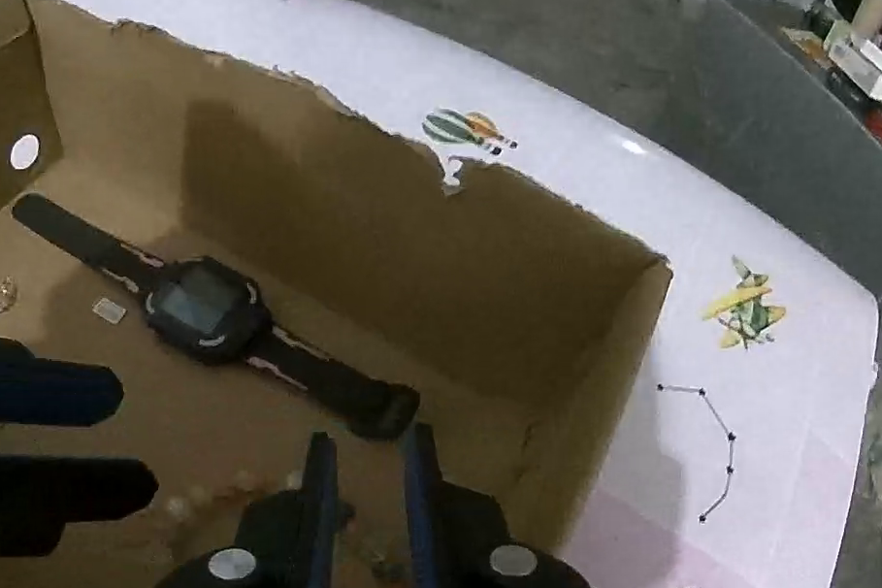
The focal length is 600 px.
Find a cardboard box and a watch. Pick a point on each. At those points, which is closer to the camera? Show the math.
Cardboard box: at (504, 300), depth ≈ 19.4 cm
Watch: at (202, 309), depth ≈ 24.5 cm
Comparison: 19.4 < 24.5
Closer: cardboard box
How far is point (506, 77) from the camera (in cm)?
38.9
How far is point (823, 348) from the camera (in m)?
0.277
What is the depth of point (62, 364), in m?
0.126
